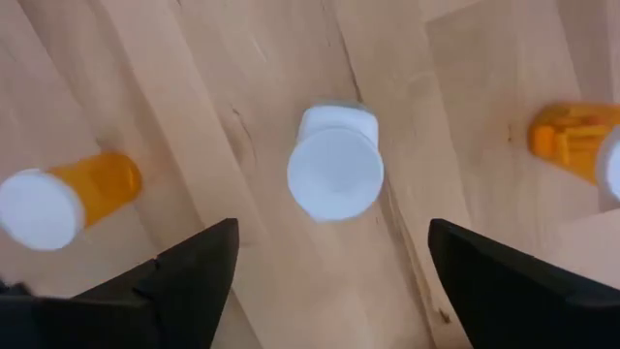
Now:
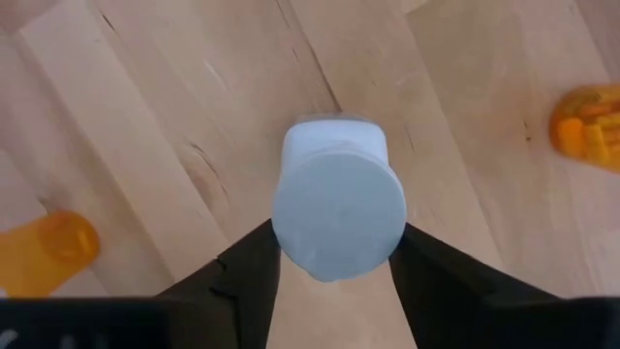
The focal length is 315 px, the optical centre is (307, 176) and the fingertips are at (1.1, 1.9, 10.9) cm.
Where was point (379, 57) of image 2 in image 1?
[398, 56]
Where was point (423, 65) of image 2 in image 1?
[434, 67]
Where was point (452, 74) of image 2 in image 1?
[456, 77]
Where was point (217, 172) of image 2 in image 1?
[249, 133]
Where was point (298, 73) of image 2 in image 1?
[329, 60]
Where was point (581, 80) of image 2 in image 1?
[559, 96]
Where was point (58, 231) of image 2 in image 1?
[111, 168]
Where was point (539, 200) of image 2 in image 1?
[511, 190]
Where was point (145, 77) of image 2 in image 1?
[200, 46]
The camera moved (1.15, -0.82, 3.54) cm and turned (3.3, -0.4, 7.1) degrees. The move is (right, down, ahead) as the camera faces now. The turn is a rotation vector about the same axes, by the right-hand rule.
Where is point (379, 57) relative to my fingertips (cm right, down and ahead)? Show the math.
Match in image 1: (398, 56)
Lens distortion: small
With the camera's turn undone = (398, 56) rotated by (-3.3, 0.4, -7.1) degrees = (384, 66)
Shift in y = 66 - 57 = 9 px, too small to triangulate
Estimated depth ≈ 15.5 cm
Right of the camera = (x - centre x) × depth / focal length = (379 - 307) × 15.5 / 315 = 3.5 cm
Down from the camera = (y - centre y) × depth / focal length = (57 - 176) × 15.5 / 315 = -5.9 cm
From the fingertips = (right, down, depth) - fingertips = (3.5, -5.9, 15.5) - (1.1, 1.9, 10.9) = (2.4, -7.8, 4.6) cm
If I closed now, would that point be between the fingertips? no
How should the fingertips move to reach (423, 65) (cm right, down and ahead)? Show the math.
Match in image 1: (434, 67)
Lens distortion: small
With the camera's turn undone = (434, 67) rotated by (-3.3, 0.4, -7.1) degrees = (421, 72)
Shift in y = 72 - 65 = 7 px, too small to triangulate
Estimated depth ≈ 15.5 cm
Right of the camera = (x - centre x) × depth / focal length = (423 - 307) × 15.5 / 315 = 5.7 cm
Down from the camera = (y - centre y) × depth / focal length = (65 - 176) × 15.5 / 315 = -5.5 cm
From the fingertips = (right, down, depth) - fingertips = (5.7, -5.5, 15.5) - (1.1, 1.9, 10.9) = (4.6, -7.4, 4.6) cm
If I closed now, would that point be between the fingertips? no
